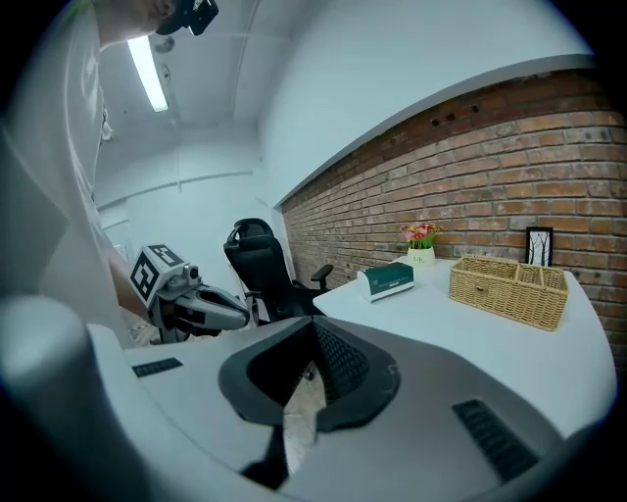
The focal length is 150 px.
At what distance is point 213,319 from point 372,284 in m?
0.381

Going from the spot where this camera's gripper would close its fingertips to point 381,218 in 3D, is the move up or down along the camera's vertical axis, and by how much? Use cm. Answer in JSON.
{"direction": "up", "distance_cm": 24.2}

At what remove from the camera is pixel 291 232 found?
230.3 centimetres

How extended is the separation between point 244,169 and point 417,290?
2.815 metres

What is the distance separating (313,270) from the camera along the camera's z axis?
1.899 meters

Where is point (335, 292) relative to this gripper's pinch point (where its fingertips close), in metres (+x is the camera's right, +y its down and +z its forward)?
(0.084, 0.109, 0.428)

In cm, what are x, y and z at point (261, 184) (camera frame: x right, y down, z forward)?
(-93.4, -111.4, 238.1)

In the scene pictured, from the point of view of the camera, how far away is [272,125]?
163.4cm

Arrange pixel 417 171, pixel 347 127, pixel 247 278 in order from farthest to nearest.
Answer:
pixel 247 278
pixel 347 127
pixel 417 171

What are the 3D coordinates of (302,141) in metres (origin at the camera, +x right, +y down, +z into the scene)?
(-0.112, -0.954, 1.151)

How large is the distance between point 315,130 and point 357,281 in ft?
3.635

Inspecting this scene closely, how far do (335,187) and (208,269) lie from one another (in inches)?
86.84

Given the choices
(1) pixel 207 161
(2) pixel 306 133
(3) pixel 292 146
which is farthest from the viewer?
(1) pixel 207 161

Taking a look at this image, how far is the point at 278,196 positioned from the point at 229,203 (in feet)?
2.939

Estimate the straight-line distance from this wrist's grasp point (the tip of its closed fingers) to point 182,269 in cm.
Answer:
21.3

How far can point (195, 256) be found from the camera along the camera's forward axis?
194.2cm

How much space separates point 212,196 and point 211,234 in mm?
616

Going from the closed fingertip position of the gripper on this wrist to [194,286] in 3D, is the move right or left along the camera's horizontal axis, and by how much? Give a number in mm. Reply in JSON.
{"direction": "left", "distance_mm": 188}

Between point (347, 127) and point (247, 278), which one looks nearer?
point (347, 127)

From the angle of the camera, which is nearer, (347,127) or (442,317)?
(442,317)

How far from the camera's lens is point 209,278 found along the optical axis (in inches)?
80.42

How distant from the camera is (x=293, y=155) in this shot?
134.9 cm

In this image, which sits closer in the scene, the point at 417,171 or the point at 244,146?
the point at 417,171

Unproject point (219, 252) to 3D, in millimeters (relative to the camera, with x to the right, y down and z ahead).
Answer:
(-1506, 56, 2125)

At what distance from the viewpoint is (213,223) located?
6.758ft

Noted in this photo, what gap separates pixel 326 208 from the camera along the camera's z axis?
133.5 cm

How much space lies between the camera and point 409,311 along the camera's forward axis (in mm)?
330
